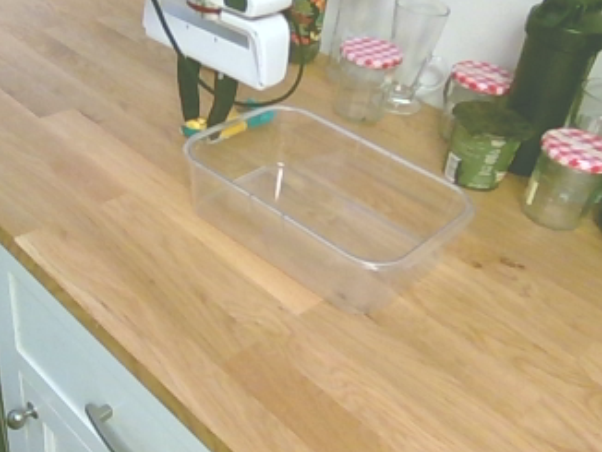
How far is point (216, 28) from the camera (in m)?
0.79
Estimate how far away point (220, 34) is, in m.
0.79
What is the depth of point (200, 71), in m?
0.87
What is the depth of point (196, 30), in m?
0.81
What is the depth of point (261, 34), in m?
0.74
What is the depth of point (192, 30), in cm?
81.7
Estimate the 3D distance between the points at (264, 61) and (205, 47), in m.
0.09
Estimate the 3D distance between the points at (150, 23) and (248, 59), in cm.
15.9
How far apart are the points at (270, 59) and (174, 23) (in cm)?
14.3
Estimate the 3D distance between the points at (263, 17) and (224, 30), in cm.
6.0
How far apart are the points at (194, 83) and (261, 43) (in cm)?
14.9
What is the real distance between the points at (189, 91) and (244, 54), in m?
0.12
